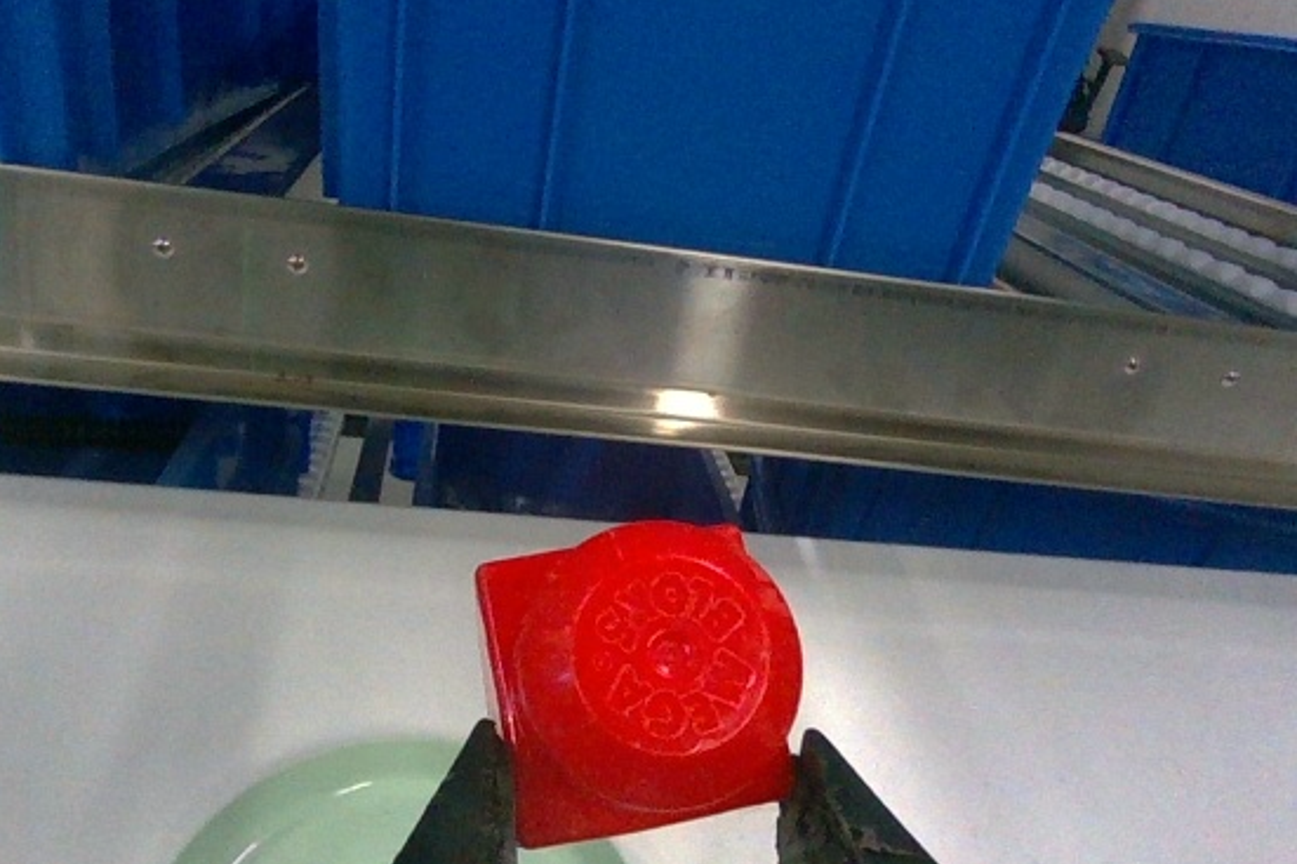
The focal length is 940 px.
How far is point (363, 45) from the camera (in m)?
0.38
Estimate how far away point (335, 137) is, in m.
0.41
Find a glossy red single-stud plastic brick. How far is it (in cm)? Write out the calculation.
Location: (646, 641)
Endpoints: (494, 702), (800, 647)
Apparent span = √((800 - 494)² + (702 - 647)²) = 311 px
True span ≈ 3.2 cm
Depth = focal length × true span / apparent span = 940 × 3.2 / 311 = 9.7 cm
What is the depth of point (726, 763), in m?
0.09
